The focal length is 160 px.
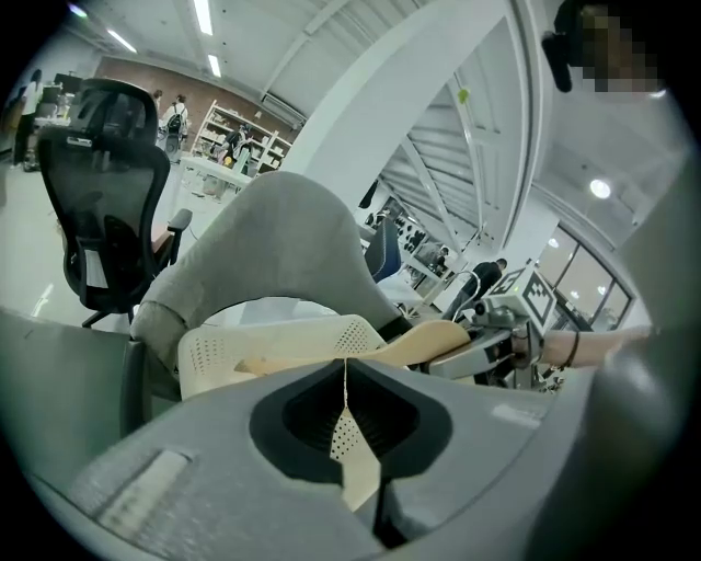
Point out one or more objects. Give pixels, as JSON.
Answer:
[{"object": "hanger", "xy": [433, 341]}]

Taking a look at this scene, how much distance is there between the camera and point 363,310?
1.418 feet

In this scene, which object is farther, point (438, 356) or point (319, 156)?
point (319, 156)

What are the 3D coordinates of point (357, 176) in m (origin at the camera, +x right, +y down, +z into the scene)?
(0.029, -0.300, 0.443)

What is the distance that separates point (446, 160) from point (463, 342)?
1484 mm

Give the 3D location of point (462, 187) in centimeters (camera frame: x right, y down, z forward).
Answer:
(104.3, -82.4, 121.4)

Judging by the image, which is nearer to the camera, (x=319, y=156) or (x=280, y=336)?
(x=280, y=336)

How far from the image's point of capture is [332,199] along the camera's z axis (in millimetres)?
349

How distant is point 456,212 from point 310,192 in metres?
2.225

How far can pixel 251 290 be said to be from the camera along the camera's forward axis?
302mm

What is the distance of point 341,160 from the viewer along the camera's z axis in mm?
386

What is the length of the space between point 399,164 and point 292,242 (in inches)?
32.27

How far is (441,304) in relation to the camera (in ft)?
13.773

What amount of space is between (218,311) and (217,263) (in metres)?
0.102

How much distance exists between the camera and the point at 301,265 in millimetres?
369

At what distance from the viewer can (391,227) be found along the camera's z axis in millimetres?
708

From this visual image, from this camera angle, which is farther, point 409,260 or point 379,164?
point 409,260

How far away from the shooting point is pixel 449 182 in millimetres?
1307
